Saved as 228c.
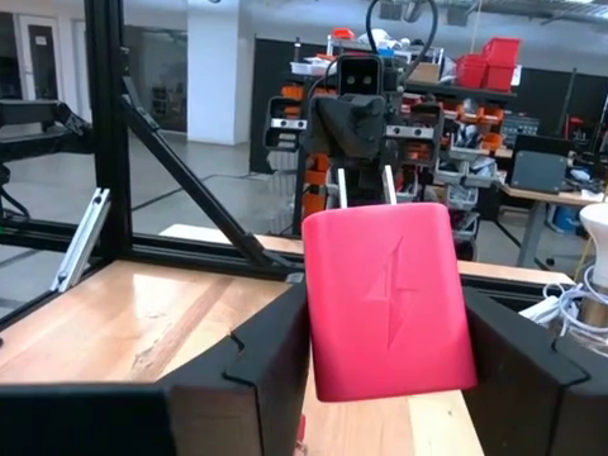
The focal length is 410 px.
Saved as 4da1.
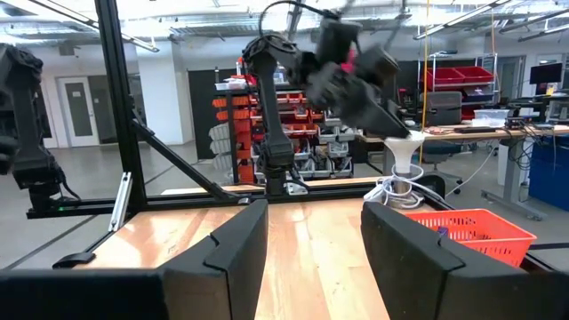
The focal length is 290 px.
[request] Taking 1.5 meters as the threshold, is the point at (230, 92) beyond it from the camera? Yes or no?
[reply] Yes
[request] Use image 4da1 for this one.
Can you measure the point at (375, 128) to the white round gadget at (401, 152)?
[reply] 0.31 meters
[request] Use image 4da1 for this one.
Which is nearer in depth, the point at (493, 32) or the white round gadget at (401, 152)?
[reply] The white round gadget at (401, 152)
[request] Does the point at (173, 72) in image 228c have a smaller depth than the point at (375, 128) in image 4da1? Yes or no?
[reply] No
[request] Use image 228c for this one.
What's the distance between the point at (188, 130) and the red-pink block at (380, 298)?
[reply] 5.49 meters
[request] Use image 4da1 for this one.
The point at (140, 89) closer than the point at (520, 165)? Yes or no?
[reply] No
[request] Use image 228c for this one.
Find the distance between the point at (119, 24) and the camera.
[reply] 0.54 meters
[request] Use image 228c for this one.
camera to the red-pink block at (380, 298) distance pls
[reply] 0.08 meters
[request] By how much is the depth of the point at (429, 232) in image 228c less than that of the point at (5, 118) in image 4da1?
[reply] 0.58 meters
